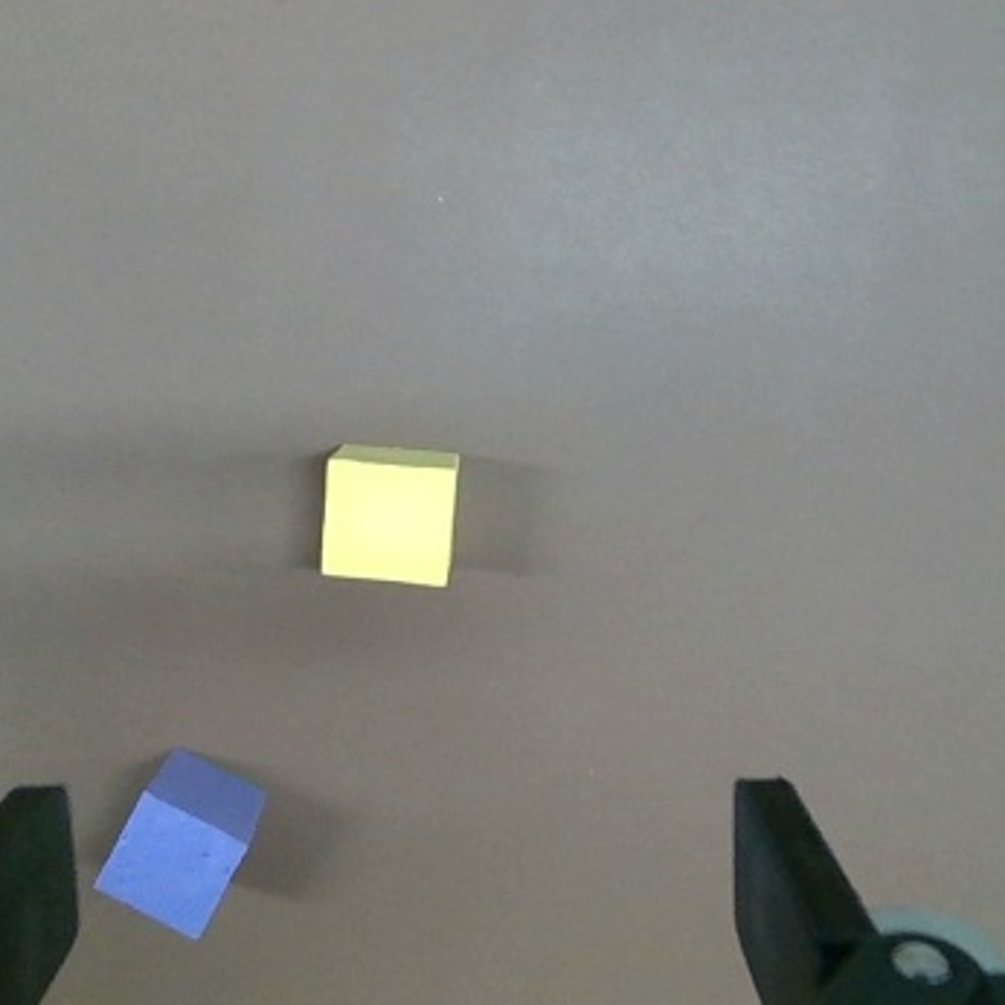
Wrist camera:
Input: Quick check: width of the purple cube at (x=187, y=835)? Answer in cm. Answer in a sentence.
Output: From the image, the width of the purple cube at (x=187, y=835) is estimated at 6.1 cm.
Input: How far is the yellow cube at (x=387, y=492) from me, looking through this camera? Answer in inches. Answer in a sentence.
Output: The yellow cube at (x=387, y=492) is at a depth of 21.9 in.
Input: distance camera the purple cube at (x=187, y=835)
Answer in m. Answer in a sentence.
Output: The purple cube at (x=187, y=835) sits 0.569 m from the camera.
